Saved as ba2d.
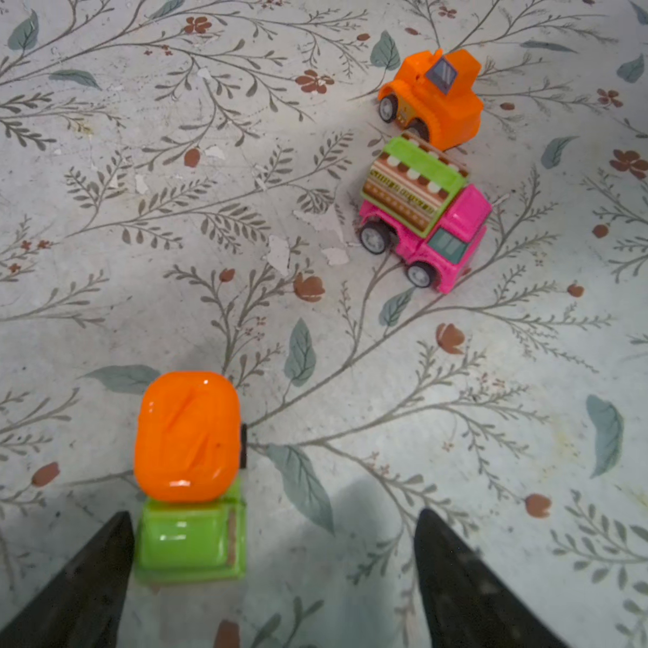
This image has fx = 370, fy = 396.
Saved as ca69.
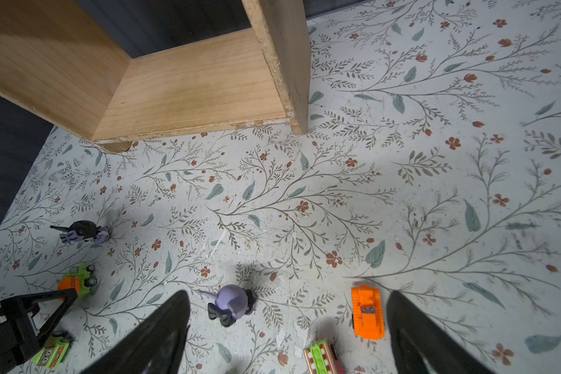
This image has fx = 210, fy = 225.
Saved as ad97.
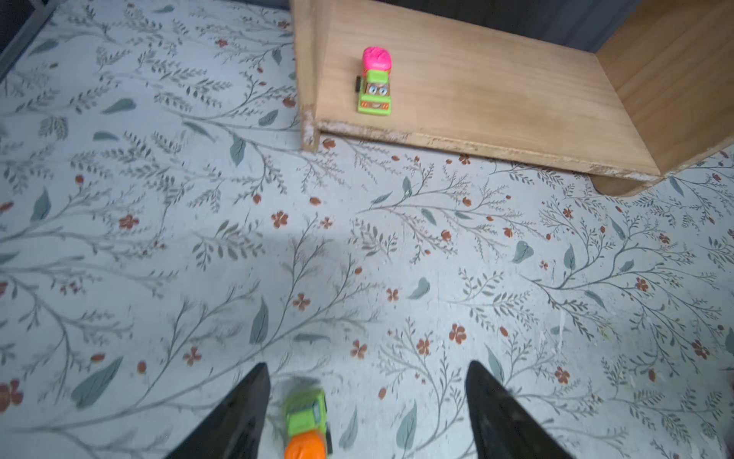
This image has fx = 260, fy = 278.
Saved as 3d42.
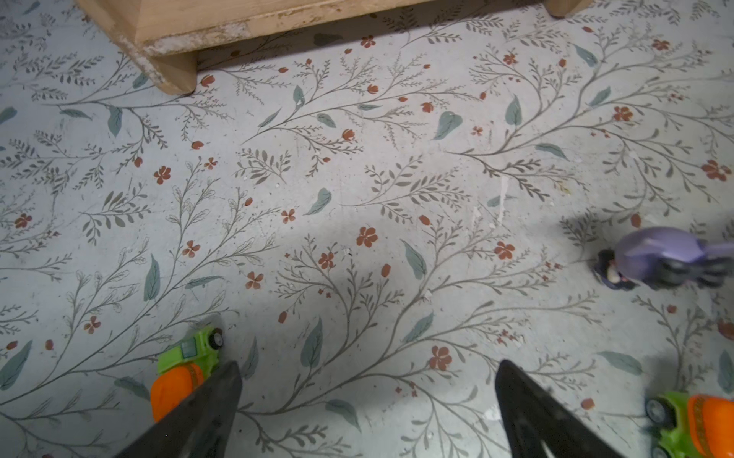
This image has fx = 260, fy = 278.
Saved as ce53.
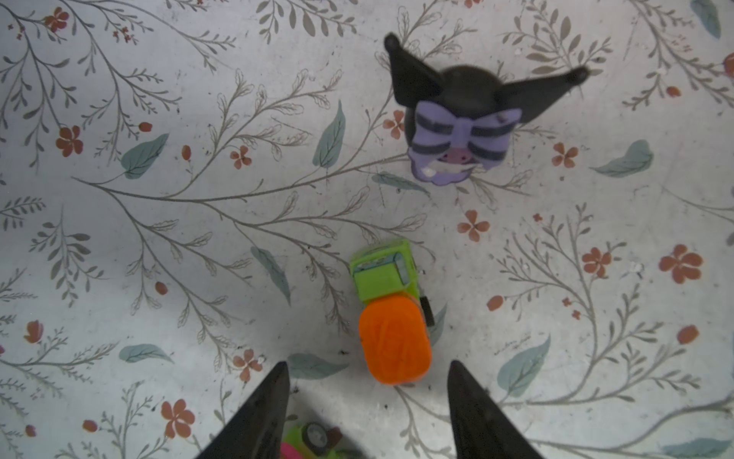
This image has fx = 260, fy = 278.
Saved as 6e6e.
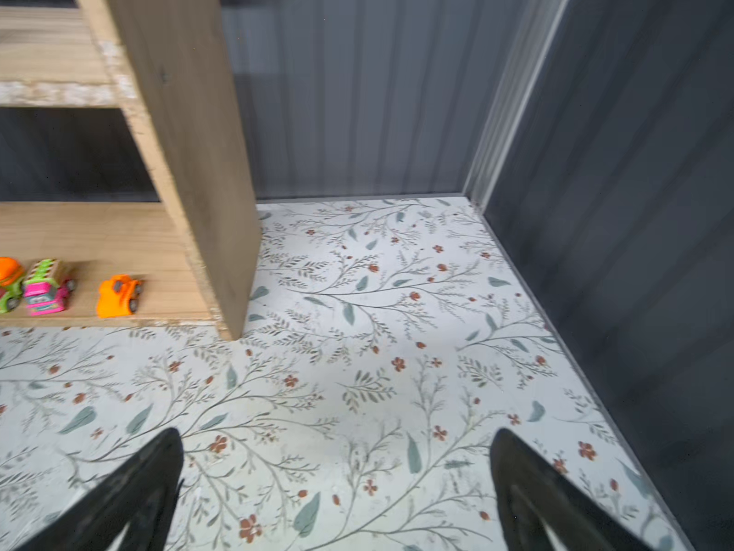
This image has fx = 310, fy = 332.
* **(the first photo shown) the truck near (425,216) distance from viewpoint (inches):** 5
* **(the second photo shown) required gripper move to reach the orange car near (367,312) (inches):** 3 to the right, 4 down, 3 forward
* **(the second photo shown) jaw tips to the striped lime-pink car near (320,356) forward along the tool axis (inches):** 2
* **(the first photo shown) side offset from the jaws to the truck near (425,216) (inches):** 2 to the right
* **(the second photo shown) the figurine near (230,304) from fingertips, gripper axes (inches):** 2 to the left, 5 down, 3 forward
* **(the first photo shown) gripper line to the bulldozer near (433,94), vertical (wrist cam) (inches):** 4 up
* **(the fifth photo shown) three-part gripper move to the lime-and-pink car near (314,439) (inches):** 1 to the left, 2 down, 0 forward
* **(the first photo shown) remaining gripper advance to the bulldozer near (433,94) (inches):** 5
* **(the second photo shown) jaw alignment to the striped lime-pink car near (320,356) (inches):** 1 to the right, 5 down
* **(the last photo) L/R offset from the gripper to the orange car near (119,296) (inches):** 9 to the left
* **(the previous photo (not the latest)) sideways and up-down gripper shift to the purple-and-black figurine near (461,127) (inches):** 1 to the right, 3 up
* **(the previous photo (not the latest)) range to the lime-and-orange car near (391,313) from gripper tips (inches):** 1
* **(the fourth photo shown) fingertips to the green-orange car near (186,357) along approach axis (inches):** 2
